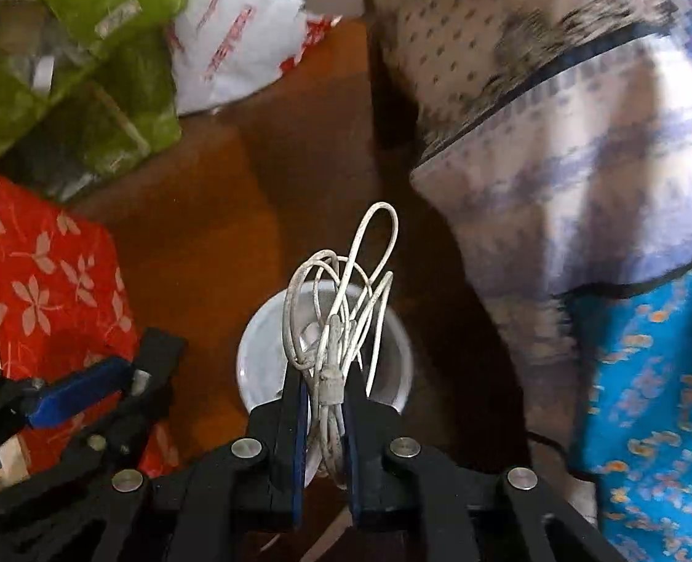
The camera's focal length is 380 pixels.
spatial distance the point at (581, 35) to the point at (115, 234) (centimetres): 78
farther from viewpoint the point at (115, 234) vs the point at (581, 35): point at (115, 234)
depth of the point at (509, 476) (centimetres): 7
